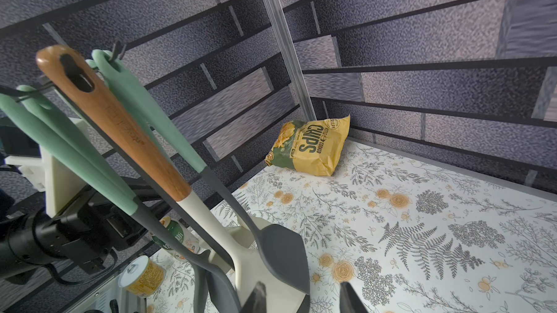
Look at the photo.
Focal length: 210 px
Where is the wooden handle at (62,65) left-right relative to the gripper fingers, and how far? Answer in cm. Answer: 14.8 cm left.
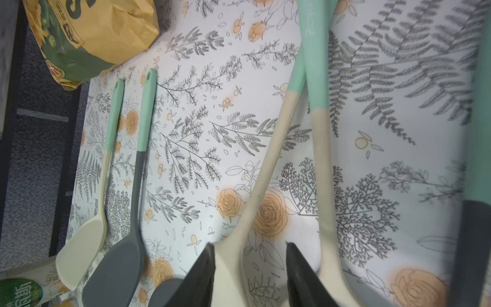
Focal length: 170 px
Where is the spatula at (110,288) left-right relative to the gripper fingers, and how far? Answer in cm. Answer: 18.3 cm left.
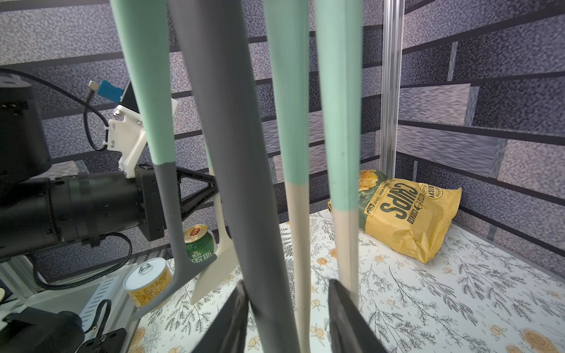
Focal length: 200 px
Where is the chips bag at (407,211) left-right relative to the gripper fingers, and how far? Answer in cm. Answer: 26.0 cm right.
